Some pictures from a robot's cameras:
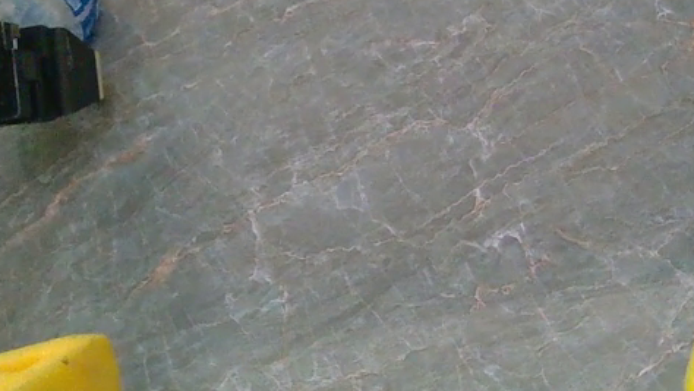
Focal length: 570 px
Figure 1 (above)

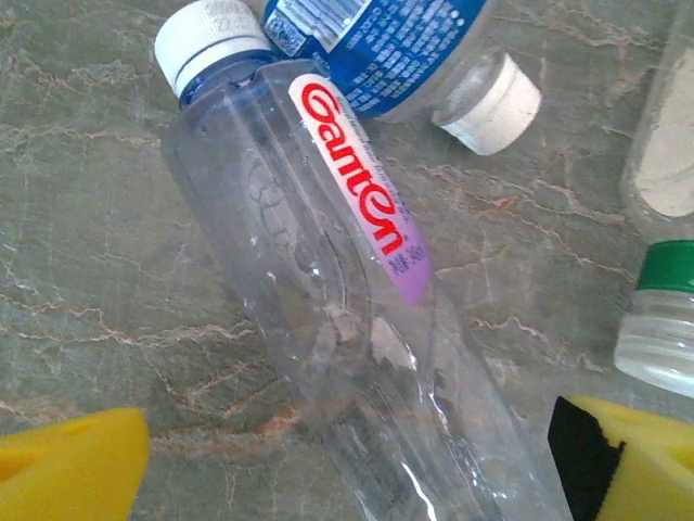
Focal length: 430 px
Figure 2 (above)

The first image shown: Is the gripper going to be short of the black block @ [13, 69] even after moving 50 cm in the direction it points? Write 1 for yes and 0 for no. 0
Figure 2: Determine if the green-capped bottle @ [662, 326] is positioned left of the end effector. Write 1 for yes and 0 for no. 0
